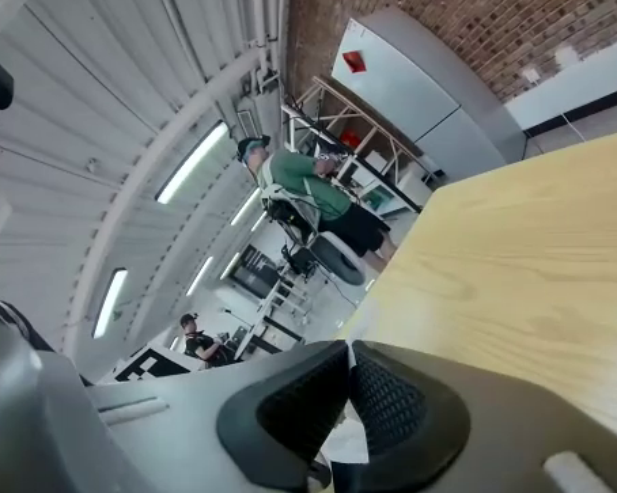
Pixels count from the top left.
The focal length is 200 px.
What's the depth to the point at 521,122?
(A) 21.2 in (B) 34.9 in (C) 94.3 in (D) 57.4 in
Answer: (B) 34.9 in
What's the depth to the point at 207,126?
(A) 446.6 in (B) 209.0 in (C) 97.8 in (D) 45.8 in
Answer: (C) 97.8 in
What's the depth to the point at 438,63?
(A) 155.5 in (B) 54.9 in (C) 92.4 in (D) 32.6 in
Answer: (D) 32.6 in
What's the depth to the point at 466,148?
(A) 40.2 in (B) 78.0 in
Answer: (A) 40.2 in
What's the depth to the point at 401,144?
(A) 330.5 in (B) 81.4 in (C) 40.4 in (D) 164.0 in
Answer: (B) 81.4 in
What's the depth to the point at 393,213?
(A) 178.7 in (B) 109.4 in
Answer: (B) 109.4 in
